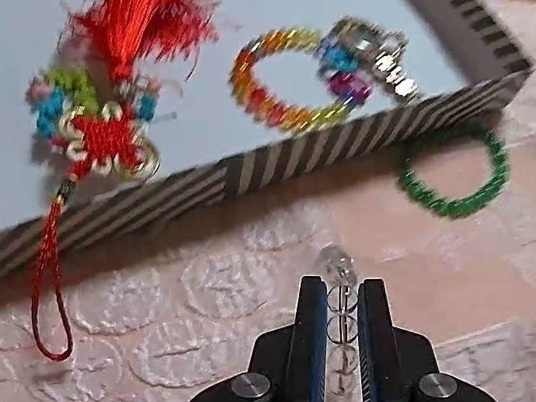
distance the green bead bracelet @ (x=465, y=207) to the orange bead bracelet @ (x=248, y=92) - 125 millimeters
